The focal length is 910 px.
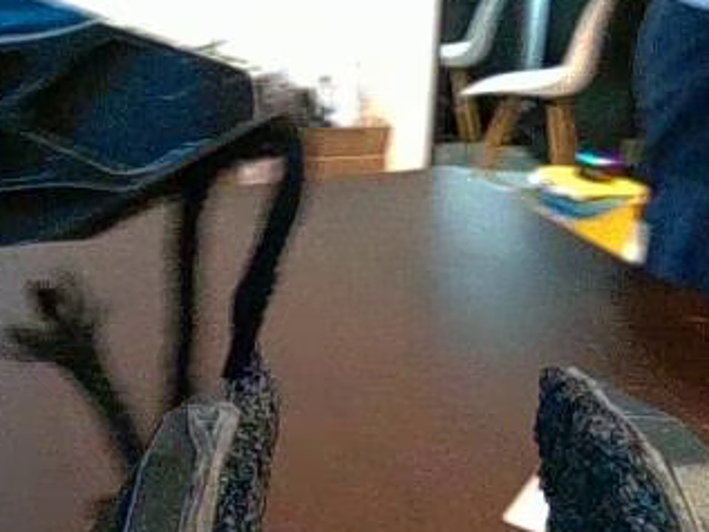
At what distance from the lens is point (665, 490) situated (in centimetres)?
8.3

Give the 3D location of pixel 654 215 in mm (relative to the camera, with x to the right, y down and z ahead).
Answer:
(265, -45, 815)

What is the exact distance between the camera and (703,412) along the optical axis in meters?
0.475

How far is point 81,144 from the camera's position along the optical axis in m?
0.096

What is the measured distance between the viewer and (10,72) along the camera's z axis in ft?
0.300

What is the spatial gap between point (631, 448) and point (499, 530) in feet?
1.001

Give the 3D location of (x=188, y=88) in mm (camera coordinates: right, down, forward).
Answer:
(-18, -19, 97)

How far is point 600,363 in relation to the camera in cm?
53.6

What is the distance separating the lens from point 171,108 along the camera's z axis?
9.7 centimetres

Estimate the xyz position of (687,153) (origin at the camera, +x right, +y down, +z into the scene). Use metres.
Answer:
(0.289, -0.098, 0.800)

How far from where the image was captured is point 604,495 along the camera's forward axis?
0.290 feet

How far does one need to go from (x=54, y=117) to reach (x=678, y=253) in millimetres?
757

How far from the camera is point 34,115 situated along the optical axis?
9.4 cm

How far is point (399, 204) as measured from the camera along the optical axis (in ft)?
2.783
